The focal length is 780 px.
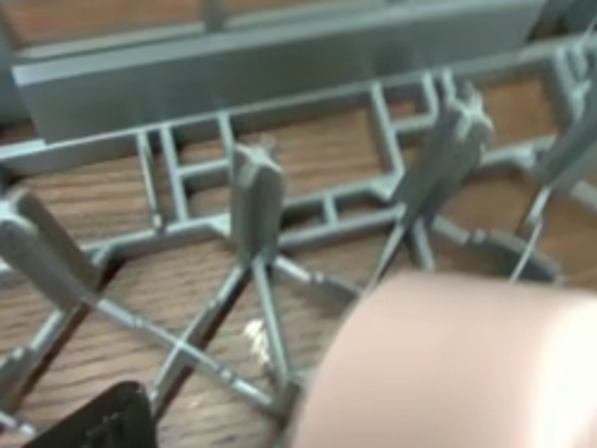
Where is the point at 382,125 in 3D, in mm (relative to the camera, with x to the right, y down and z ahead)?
(29, -33, 260)

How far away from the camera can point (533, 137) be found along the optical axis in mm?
273

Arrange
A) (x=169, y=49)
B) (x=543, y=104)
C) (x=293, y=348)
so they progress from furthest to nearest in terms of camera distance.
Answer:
(x=543, y=104)
(x=293, y=348)
(x=169, y=49)

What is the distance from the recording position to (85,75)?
0.708 ft

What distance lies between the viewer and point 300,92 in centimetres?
25.4

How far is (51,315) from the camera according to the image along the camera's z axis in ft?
0.777

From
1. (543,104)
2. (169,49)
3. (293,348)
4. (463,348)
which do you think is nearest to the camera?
(463,348)

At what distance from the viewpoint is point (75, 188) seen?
262 mm

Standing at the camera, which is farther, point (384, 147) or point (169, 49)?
point (384, 147)

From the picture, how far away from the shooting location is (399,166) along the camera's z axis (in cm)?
25.4

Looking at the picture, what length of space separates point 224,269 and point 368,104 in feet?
0.243

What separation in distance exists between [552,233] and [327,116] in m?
0.088

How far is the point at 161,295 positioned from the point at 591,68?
0.166 metres

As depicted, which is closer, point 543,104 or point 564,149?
point 564,149

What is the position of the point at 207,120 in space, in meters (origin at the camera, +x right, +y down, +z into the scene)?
(-0.028, -0.033, 0.254)

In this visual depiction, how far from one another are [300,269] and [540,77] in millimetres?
117

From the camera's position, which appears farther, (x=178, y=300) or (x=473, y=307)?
(x=178, y=300)

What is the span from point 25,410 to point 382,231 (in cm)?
11.7

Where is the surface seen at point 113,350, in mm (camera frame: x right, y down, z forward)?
(-54, 37, 248)

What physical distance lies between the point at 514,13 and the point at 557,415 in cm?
14.5

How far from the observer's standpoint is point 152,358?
0.248 meters

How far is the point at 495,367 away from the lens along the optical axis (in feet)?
0.460

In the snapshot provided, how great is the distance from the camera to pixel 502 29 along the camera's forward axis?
246mm
